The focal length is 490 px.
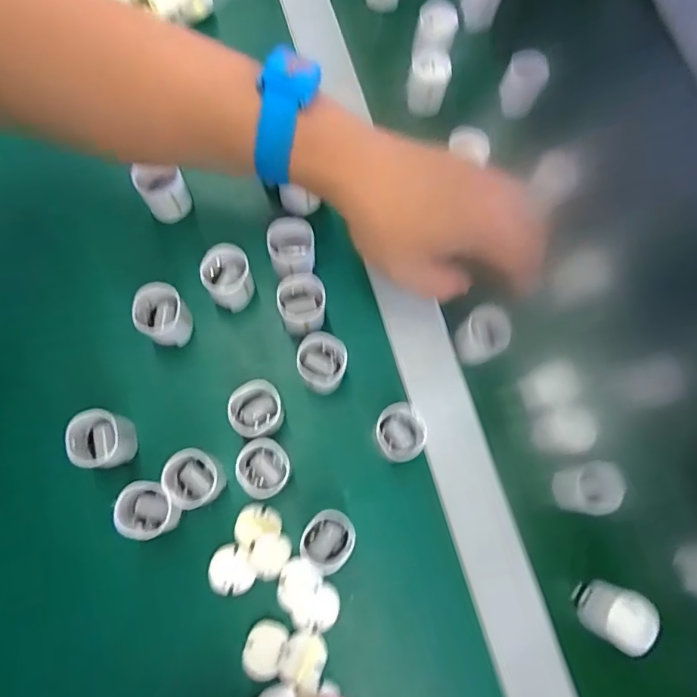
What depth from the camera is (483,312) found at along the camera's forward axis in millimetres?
334

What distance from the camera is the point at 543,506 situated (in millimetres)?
661

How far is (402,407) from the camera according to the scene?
30.2cm

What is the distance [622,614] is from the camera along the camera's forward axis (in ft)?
0.969

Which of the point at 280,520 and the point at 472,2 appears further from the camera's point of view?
the point at 472,2

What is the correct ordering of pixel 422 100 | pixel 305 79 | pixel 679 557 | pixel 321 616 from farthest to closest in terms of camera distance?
pixel 422 100 → pixel 679 557 → pixel 321 616 → pixel 305 79

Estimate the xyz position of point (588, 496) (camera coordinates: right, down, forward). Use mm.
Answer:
(156, 96, 315)

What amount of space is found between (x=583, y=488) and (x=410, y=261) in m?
0.187

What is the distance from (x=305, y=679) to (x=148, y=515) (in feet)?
0.436

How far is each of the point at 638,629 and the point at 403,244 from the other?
26.7cm

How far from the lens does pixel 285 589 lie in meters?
0.296

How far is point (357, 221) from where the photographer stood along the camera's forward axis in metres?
0.285

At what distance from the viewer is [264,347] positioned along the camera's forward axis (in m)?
0.351

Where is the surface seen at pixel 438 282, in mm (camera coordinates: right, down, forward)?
(55, -40, 300)

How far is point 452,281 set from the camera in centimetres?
30.0

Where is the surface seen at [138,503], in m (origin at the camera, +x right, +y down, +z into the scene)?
(-0.126, 0.093, 0.297)

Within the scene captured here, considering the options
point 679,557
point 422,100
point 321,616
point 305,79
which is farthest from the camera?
point 422,100

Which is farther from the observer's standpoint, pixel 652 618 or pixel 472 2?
pixel 472 2

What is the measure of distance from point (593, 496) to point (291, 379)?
0.215m

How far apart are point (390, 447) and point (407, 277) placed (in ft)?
0.341

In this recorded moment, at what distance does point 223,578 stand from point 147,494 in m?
0.068

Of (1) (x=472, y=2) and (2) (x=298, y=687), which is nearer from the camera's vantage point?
(2) (x=298, y=687)

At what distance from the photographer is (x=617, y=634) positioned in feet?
0.960
